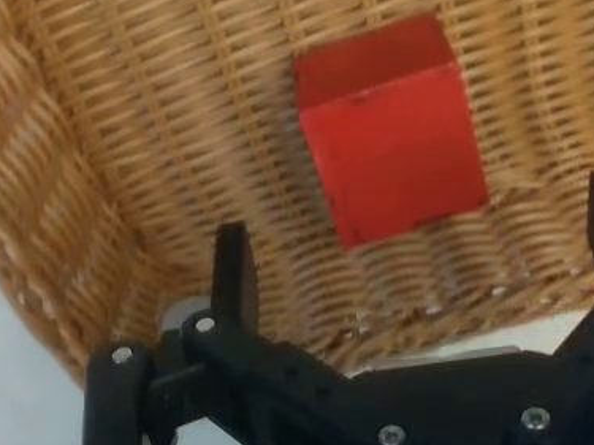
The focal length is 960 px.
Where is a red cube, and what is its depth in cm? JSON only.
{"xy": [385, 119], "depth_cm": 29.9}
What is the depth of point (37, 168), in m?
0.333
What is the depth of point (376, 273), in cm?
37.1
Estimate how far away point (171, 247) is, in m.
0.378
